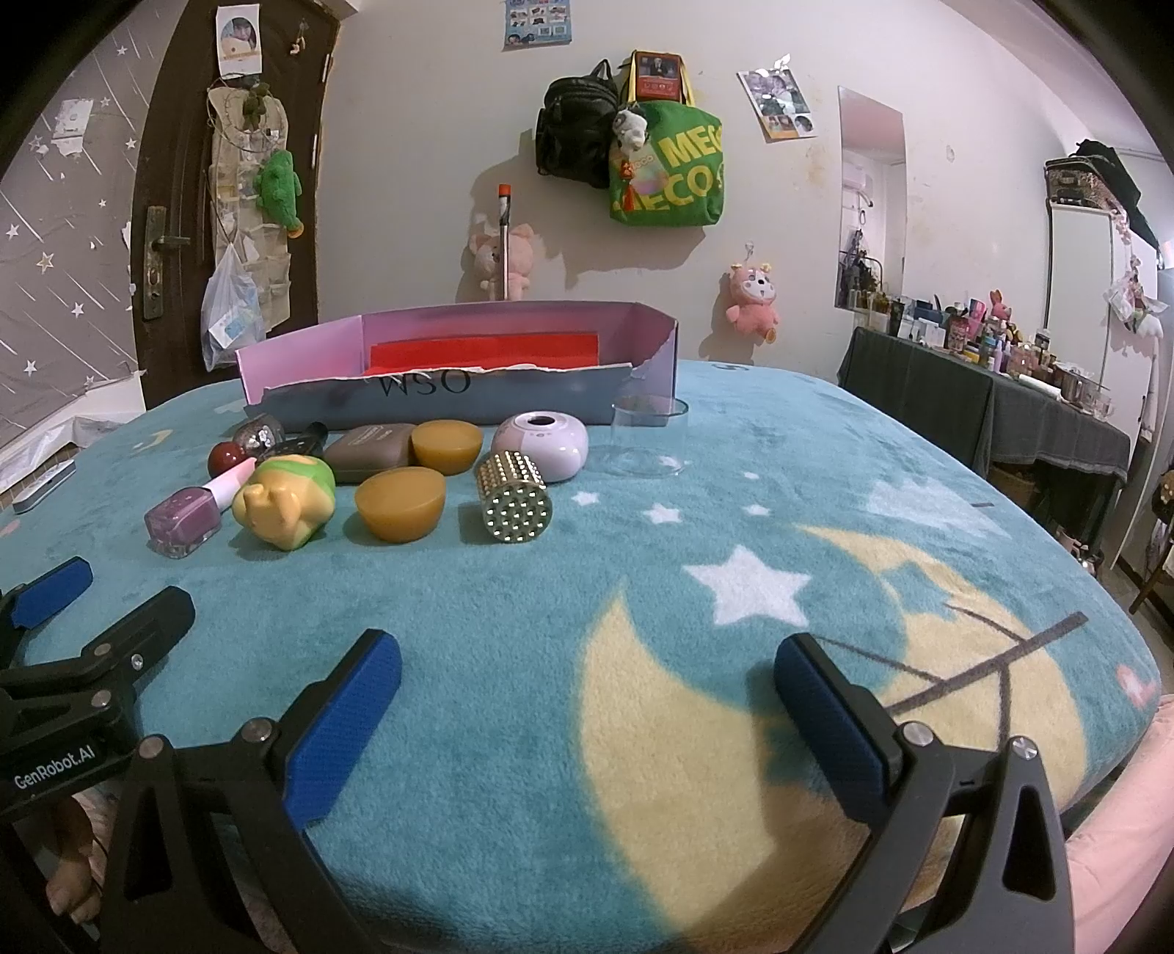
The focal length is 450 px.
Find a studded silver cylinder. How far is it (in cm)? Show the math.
Location: (515, 501)
Edges: (481, 507), (545, 485)
Apparent size = √((545 − 481)² + (507 − 485)²) = 68 px
Real size ≈ 2.4 cm
Depth = focal length × real size ÷ apparent size = 450 × 2.4 ÷ 68 = 15.9 cm
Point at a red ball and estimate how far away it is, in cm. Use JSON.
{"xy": [226, 455], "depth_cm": 19.8}
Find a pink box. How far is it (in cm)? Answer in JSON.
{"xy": [287, 385], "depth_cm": 24.2}
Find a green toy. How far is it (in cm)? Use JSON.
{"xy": [279, 187], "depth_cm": 72.8}
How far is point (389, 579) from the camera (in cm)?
14.2
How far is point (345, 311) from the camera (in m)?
1.248
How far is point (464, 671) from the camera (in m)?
0.110
